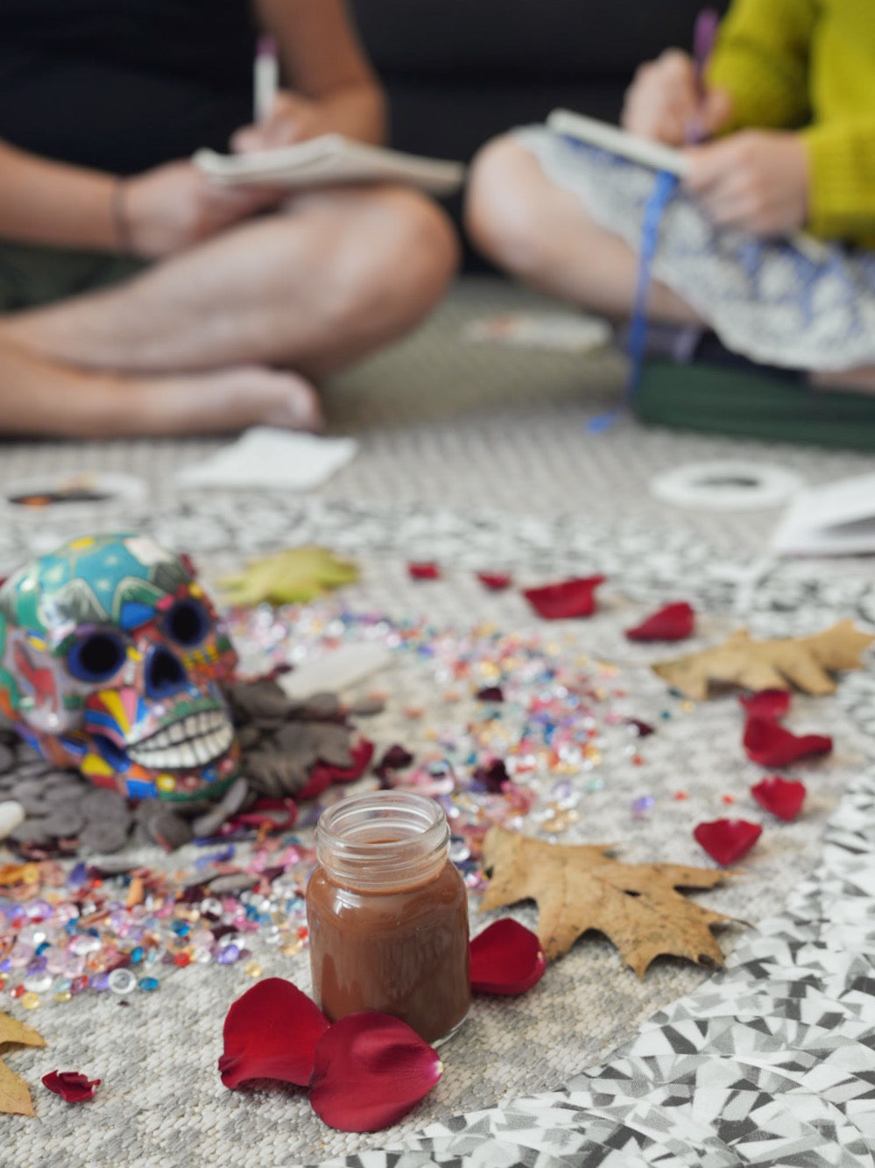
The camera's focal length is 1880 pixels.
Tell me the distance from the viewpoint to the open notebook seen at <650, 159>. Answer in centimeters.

About 125.4cm

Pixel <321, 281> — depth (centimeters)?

About 134.0cm

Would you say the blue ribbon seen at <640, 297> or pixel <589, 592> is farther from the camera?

The blue ribbon seen at <640, 297>

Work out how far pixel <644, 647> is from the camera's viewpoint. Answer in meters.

About 0.991m

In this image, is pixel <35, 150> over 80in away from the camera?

No

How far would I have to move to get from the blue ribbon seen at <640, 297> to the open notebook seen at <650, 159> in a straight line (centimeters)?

About 11.0cm

